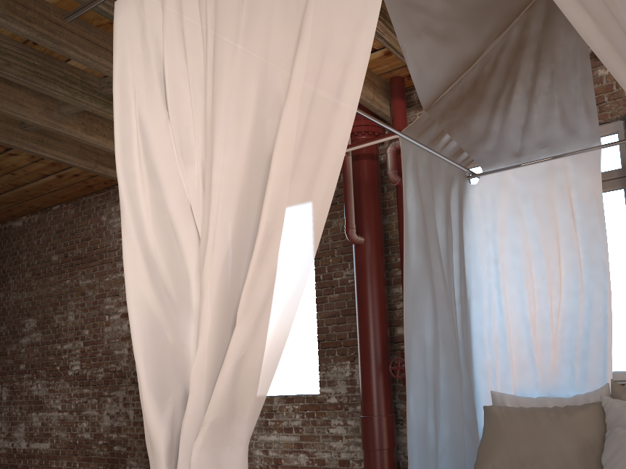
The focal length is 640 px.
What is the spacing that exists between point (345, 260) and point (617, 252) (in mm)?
2221

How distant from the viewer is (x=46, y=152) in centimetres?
609

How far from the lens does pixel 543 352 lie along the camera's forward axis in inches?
121

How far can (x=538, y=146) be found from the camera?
3185 mm

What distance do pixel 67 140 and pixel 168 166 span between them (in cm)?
515

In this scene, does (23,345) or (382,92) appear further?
(23,345)

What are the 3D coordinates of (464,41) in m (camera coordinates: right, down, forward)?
(0.62, -0.79, 2.67)

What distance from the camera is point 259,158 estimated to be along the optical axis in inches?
55.0

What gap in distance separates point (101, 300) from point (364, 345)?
3938 millimetres

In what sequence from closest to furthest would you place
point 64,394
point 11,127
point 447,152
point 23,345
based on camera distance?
point 447,152 → point 11,127 → point 64,394 → point 23,345

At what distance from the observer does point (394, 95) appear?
516cm

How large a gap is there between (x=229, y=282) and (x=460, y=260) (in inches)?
85.5

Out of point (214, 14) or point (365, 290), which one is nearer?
point (214, 14)

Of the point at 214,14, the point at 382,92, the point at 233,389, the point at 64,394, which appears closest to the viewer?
the point at 233,389

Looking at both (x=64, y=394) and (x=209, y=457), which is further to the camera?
(x=64, y=394)

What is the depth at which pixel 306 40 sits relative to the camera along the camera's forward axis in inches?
50.4

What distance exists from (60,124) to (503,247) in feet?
13.0

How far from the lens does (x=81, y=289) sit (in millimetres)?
7884

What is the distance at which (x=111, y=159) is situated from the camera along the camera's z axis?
6.63 meters

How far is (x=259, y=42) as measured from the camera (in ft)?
4.64

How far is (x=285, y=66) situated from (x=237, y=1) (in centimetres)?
18

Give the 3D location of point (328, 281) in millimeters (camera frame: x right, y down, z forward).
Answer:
(139, 418, 5604)

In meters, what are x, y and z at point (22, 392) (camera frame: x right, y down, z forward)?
(-3.71, 2.04, 8.38)
